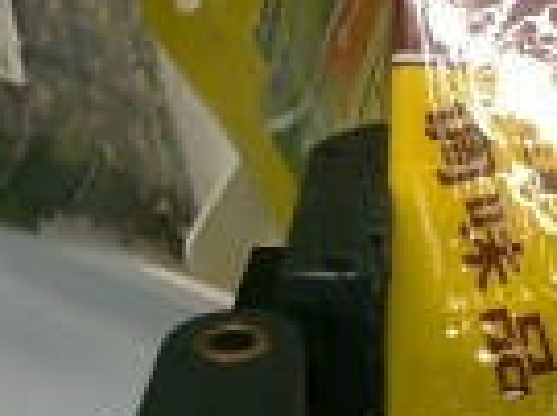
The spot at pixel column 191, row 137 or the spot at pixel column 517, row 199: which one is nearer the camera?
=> The spot at pixel column 517, row 199.
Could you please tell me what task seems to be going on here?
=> A black gripper appears to be picking up or handling a packaged item.
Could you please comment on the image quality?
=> The image is blurry and low in resolution, with bright glare at the upper right.
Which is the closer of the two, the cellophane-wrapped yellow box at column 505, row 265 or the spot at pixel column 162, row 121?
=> The cellophane-wrapped yellow box at column 505, row 265.
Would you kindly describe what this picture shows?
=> A close-up of black gripper parts beside a shiny yellow package with dark red Chinese characters, with other colourful packaging and a pale surface behind.
